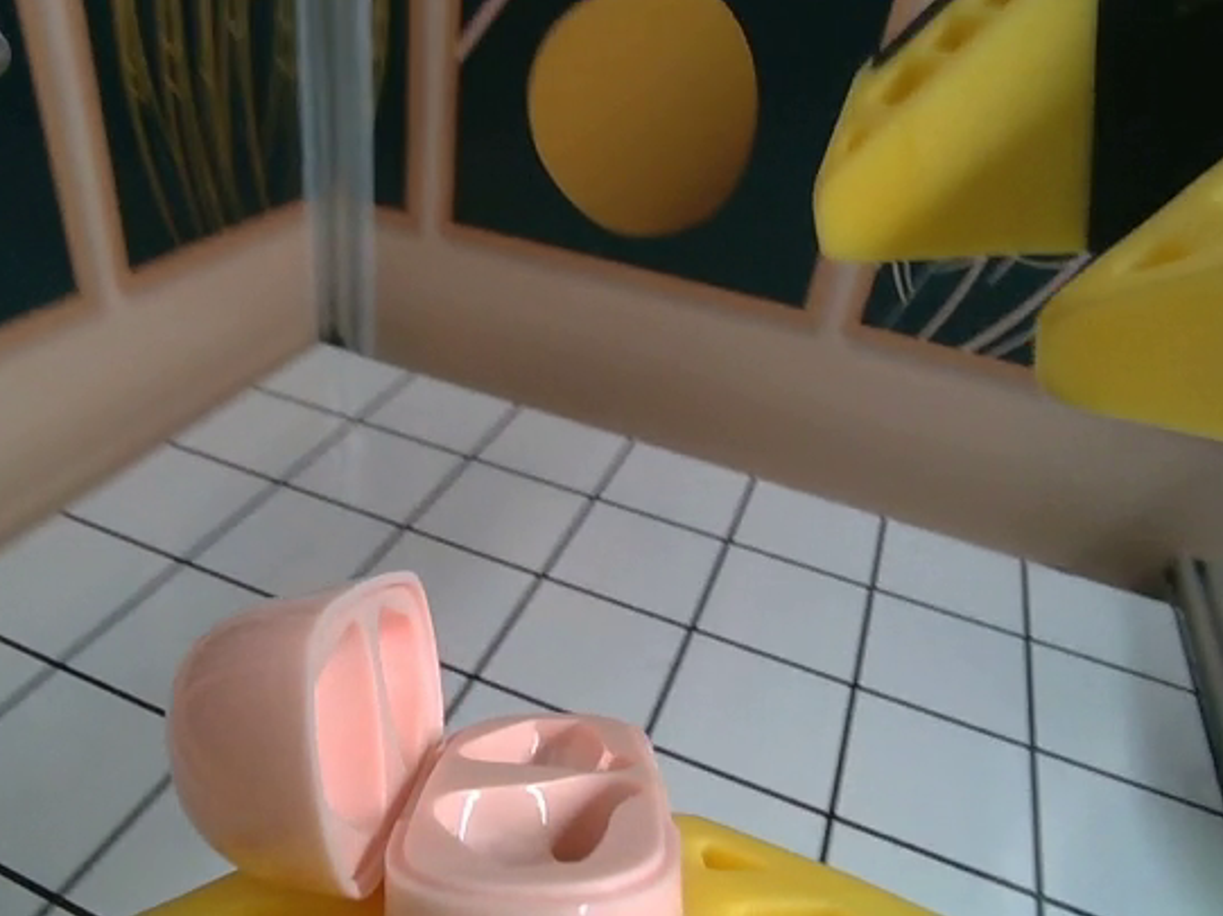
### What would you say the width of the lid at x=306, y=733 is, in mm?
About 22 millimeters.

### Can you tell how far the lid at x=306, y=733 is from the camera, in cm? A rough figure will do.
About 6 centimeters.

